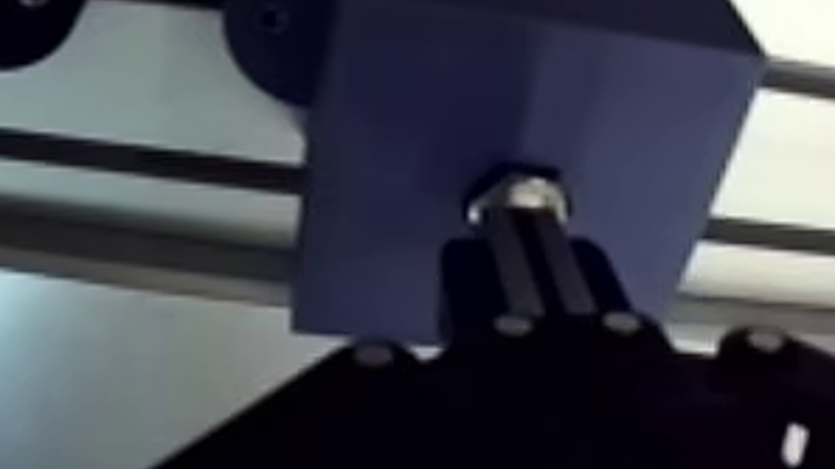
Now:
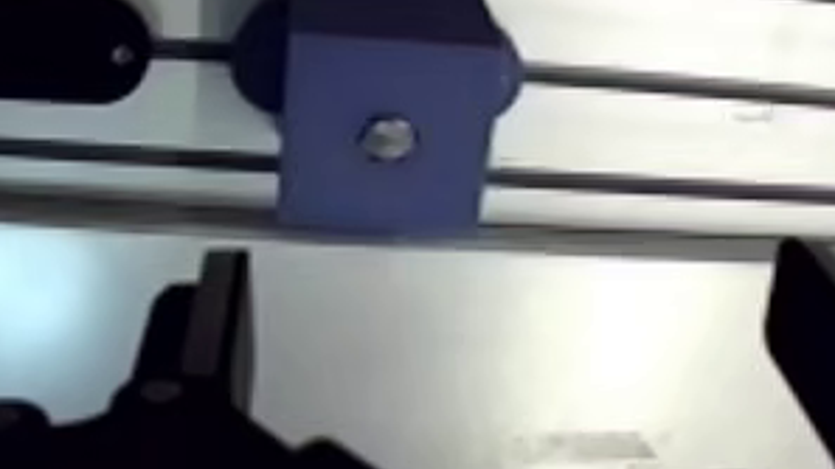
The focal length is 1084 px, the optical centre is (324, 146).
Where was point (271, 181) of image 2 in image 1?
[287, 208]
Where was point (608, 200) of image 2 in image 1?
[804, 265]
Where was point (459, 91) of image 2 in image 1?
[665, 127]
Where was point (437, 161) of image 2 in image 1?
[599, 248]
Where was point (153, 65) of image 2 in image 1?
[90, 10]
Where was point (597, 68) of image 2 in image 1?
[828, 67]
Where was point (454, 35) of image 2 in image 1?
[663, 15]
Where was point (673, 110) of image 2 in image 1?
out of view
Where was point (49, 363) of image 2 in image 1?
out of view
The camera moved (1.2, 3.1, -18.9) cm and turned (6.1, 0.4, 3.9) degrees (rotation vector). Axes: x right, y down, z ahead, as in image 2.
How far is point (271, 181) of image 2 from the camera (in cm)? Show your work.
Same point in image 1: (287, 208)
Lens distortion: small
Without the rotation = (287, 208) rotated by (-6.1, -0.4, -3.9) degrees = (287, 328)
Disparity in y = 328 − 181 = 147 px
Pixels from centre = 328 − 146 = 182 px
Depth = (focal length × move down − pixels from centre × move ahead) / disparity = (1084 × 3.1 − 182 × (-18.9)) / 147 = (3360.4 − (-3439.8)) / 147 = 6800.2 / 147 = 46.3 cm
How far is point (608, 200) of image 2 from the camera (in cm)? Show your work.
Same point in image 1: (804, 265)
Lens distortion: too large to triangulate
Depth by eye ≈ 47.7 cm
